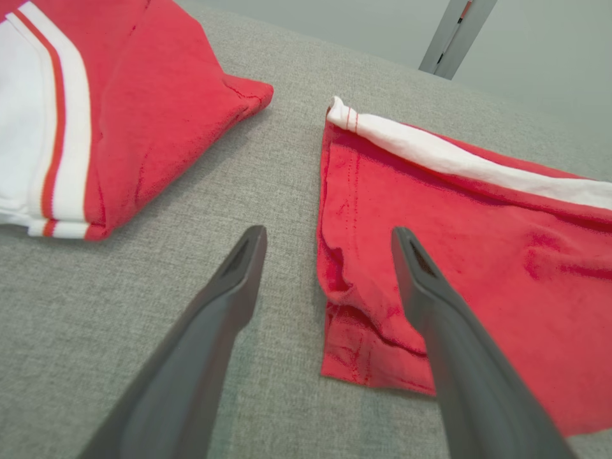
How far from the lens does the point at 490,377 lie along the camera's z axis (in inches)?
2.32

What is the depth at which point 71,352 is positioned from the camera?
10.6 centimetres

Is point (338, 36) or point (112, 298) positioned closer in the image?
point (112, 298)

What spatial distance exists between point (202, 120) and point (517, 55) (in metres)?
0.668

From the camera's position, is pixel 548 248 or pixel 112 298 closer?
pixel 112 298

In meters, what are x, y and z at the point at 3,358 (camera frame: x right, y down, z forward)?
(-0.098, 0.042, 0.101)

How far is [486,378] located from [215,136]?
0.143 meters

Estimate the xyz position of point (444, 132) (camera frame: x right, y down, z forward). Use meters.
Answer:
(0.109, -0.076, 0.233)

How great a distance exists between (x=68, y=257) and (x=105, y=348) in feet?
0.132

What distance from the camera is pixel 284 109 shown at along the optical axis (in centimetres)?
20.6

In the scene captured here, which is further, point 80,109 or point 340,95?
point 340,95

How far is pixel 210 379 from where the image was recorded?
2.64 inches

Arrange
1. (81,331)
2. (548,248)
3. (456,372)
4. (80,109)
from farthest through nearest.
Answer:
(548,248) > (80,109) > (81,331) > (456,372)

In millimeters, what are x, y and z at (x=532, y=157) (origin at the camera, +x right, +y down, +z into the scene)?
(189, -60, 243)

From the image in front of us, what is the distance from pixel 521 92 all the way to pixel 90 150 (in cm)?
75.3

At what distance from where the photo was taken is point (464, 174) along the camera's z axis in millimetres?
176

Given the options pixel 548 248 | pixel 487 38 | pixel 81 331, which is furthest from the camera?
pixel 487 38

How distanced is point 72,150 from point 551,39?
745 mm

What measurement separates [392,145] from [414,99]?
0.116 meters

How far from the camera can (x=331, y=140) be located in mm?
183

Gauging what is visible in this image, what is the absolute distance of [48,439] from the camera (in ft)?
0.305

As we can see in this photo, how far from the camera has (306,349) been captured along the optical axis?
12.2 centimetres

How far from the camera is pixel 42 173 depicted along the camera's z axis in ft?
0.385
